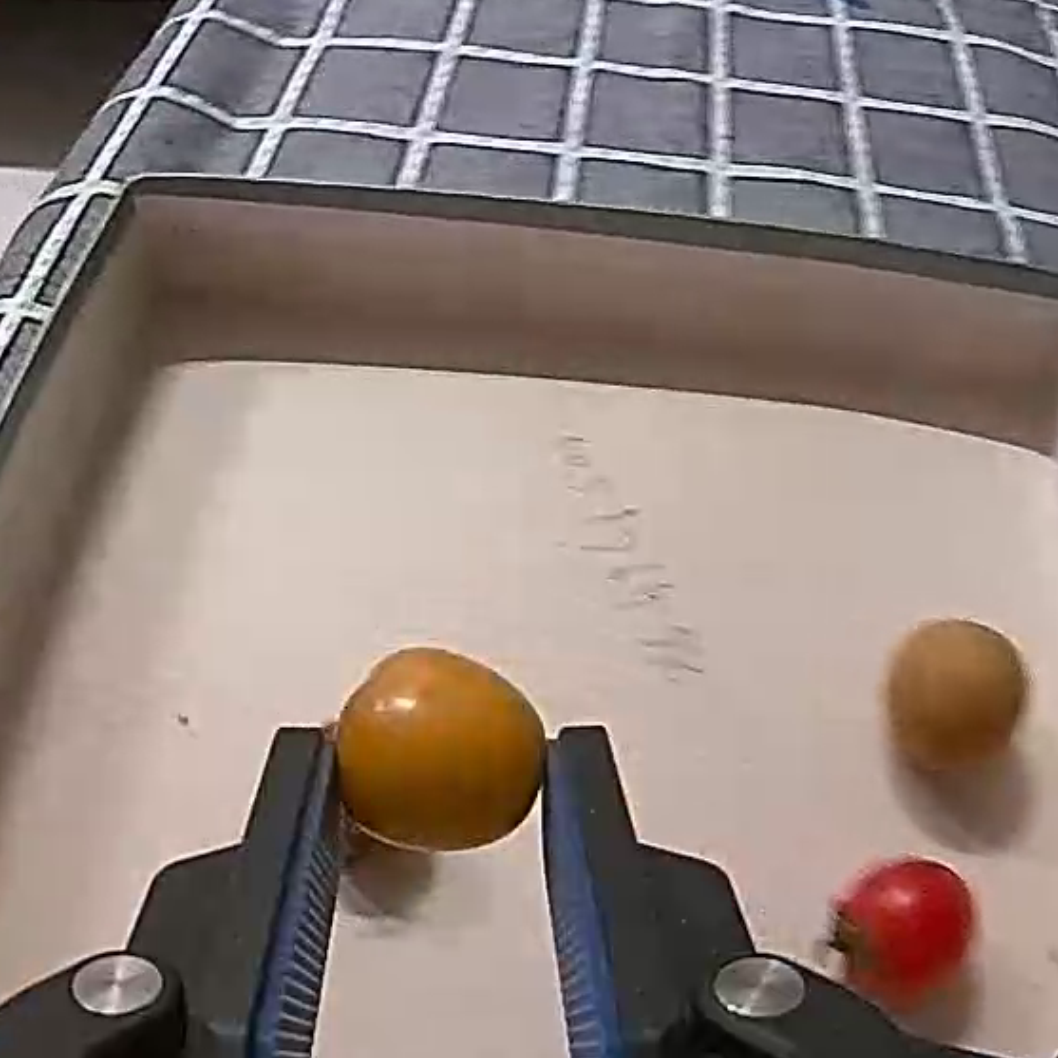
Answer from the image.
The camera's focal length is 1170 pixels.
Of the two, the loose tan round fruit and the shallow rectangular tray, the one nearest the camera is the loose tan round fruit.
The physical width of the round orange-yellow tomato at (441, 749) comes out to 2.1 centimetres.
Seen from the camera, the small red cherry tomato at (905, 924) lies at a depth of 15.2 centimetres.
